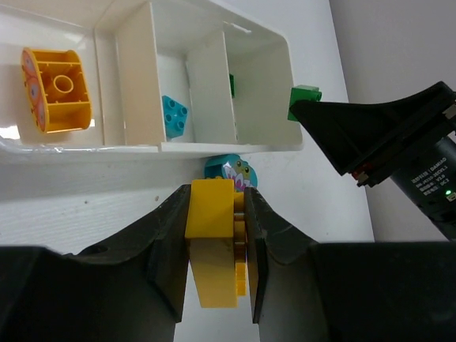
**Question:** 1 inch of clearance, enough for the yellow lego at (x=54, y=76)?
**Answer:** no

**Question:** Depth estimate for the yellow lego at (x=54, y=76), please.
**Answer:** approx. 8.9 inches

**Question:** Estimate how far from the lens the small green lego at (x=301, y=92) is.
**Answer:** approx. 11.1 inches

